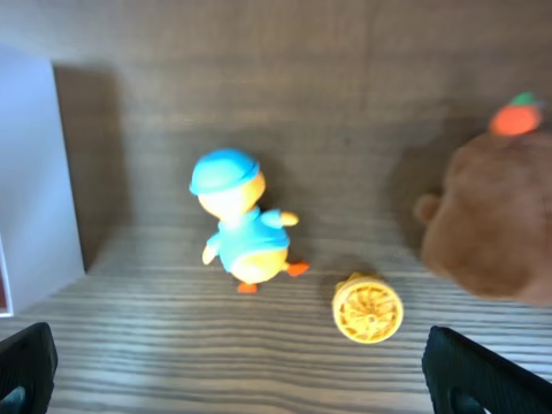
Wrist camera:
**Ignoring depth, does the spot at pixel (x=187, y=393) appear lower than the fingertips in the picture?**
yes

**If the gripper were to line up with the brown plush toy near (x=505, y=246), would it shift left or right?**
right

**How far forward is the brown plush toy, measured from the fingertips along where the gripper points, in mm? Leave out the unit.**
110

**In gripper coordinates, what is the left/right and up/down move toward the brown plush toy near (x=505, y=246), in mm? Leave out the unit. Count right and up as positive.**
148, -37

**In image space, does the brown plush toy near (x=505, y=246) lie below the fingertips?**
no

